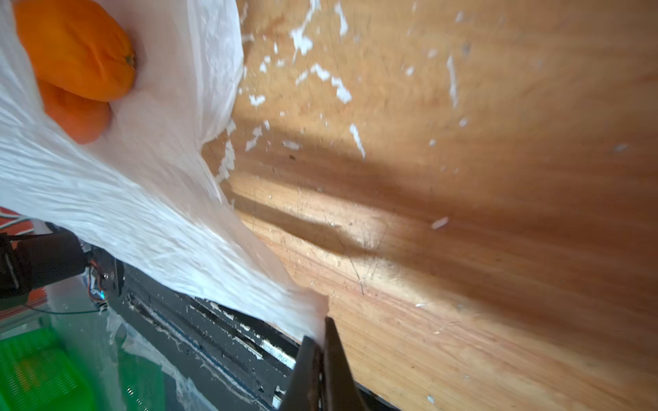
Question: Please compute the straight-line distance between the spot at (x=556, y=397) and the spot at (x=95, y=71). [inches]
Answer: 14.5 inches

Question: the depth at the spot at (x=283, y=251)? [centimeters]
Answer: 17.1 centimeters

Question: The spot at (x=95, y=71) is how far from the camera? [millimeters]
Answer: 197 millimeters

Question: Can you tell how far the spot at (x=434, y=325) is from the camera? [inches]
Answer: 5.0 inches

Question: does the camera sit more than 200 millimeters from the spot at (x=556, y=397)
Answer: no

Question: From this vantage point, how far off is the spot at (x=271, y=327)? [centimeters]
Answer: 19.5 centimeters

